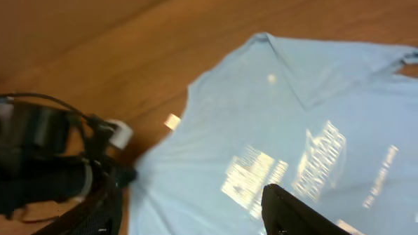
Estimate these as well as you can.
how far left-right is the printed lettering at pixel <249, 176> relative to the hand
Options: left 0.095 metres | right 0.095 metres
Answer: right 0.095 metres
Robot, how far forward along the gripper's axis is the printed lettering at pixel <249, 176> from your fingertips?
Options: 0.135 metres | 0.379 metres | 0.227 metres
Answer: 0.227 metres
